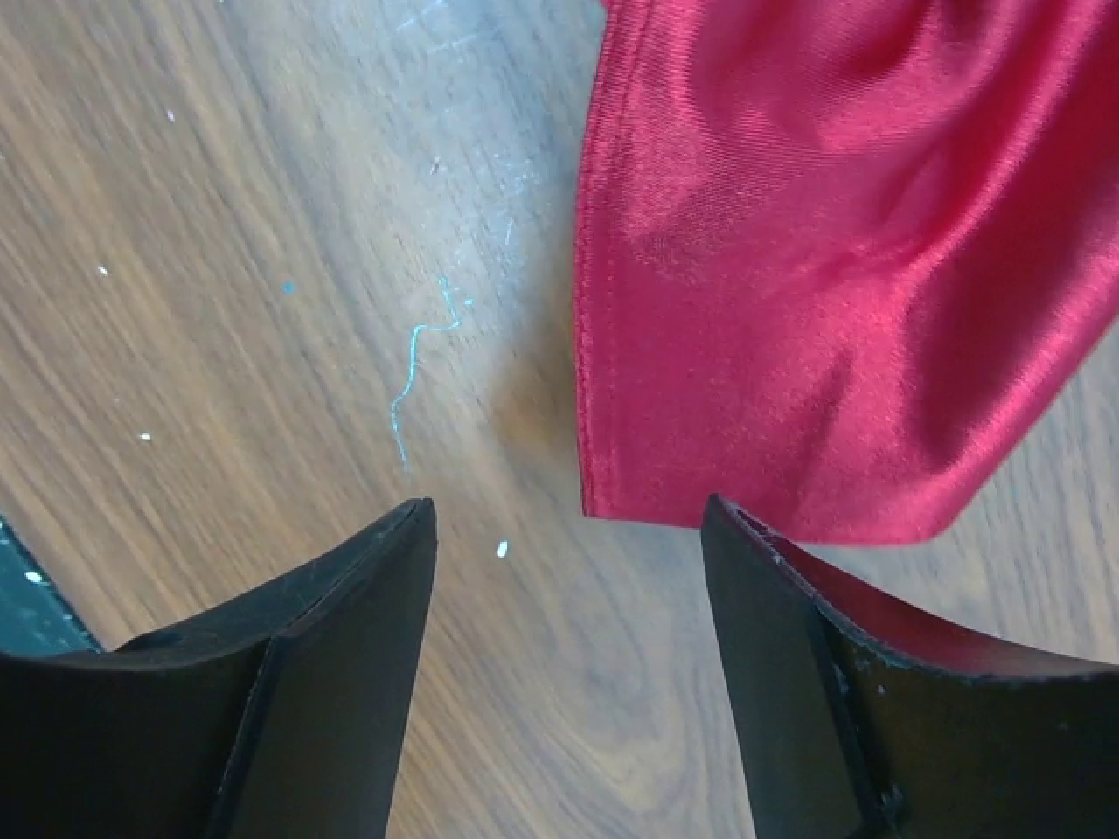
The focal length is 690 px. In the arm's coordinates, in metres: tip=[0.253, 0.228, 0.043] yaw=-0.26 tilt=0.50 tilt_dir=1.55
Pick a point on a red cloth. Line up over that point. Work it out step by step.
Red cloth: at (848, 236)
Spot straight below the gripper: (584, 451)
Offset right in the image ≈ 0.058 m
Offset up in the image ≈ 0.056 m
Image right, in the arm's axes = (cos(yaw), sin(yaw)) = (cos(-0.26), sin(-0.26)) = (0.966, -0.257)
Image up, in the arm's axes = (-sin(yaw), cos(yaw)) = (0.257, 0.966)
Move = offset right * image right + offset up * image up = 0.058 * (0.966, -0.257) + 0.056 * (0.257, 0.966) = (0.070, 0.039) m
Target = tip + move = (0.253, 0.228) + (0.070, 0.039) = (0.323, 0.267) m
Length of the move = sqrt(0.070^2 + 0.039^2) = 0.080 m
Already lined up (within 0.02 m)? 0.080 >= 0.02, so no
